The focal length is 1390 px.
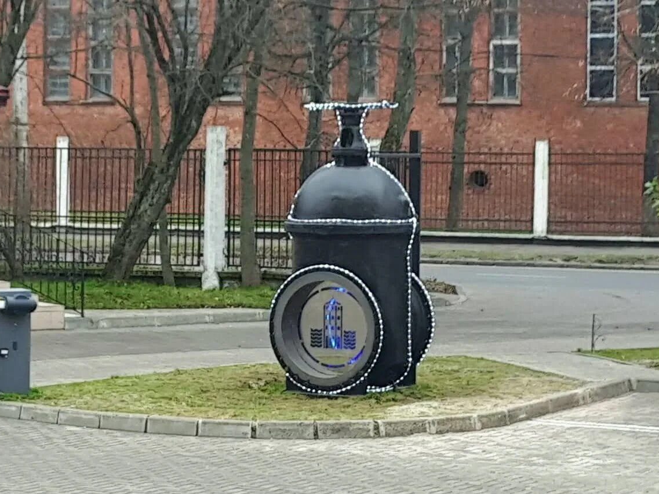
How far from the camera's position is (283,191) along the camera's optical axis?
103ft

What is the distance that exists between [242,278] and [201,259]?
3.79ft

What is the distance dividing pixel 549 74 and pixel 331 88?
24.5ft

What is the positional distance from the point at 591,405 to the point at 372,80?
30.3 metres

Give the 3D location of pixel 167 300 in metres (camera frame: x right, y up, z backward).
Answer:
(-2.41, -0.80, -20.66)

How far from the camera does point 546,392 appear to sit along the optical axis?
12.5 meters

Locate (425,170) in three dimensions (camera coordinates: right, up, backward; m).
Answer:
(2.82, 2.24, -40.69)

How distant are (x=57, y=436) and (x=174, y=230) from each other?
15108 millimetres

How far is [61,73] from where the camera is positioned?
35.9 meters

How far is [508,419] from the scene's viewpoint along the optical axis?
1139 cm

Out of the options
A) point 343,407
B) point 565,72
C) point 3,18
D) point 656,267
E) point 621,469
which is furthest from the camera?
point 565,72

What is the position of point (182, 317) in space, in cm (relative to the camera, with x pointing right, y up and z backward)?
(-203, -98, -1919)

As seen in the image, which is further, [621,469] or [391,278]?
[391,278]

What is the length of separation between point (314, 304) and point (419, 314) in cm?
98

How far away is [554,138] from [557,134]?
153 millimetres

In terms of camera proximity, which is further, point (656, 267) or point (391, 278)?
point (656, 267)

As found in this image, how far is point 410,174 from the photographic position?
1453 centimetres

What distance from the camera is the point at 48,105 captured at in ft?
149

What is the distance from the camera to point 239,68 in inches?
1010

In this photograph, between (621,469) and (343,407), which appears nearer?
(621,469)

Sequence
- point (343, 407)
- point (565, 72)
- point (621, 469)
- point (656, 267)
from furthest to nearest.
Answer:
point (565, 72)
point (656, 267)
point (343, 407)
point (621, 469)

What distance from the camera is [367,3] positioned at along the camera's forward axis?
97.6 feet

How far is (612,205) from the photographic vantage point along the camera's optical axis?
39.5 meters
